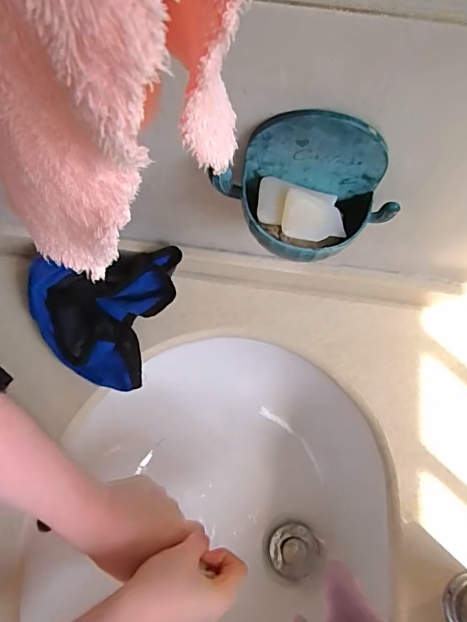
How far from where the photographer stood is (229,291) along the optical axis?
0.510 metres

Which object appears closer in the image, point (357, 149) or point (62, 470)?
point (357, 149)

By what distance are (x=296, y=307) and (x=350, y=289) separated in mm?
60

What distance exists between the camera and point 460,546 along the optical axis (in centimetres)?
43.6

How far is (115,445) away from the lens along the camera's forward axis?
1.817 ft

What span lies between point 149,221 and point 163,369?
0.207m

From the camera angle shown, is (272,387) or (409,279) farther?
(272,387)

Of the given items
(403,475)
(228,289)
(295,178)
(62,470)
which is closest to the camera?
(295,178)

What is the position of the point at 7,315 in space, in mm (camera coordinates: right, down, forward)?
(-237, 5, 502)

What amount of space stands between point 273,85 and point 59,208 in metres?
0.179

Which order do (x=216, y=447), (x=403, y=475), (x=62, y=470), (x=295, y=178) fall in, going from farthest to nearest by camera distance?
(x=216, y=447) > (x=403, y=475) > (x=62, y=470) > (x=295, y=178)

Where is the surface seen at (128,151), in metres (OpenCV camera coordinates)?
(-0.018, -0.028, 0.084)

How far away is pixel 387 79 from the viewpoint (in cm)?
25.2

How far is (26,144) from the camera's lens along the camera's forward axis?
106 millimetres

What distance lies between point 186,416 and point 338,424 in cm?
19.8

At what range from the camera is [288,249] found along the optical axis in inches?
12.81

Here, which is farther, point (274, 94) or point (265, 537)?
point (265, 537)

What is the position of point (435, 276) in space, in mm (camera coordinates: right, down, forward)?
(195, -34, 463)

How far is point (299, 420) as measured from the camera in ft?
2.038

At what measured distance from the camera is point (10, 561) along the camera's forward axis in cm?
44.4

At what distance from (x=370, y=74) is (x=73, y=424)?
39.6 cm

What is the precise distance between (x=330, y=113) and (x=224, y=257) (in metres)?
0.224

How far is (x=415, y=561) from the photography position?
1.426 ft
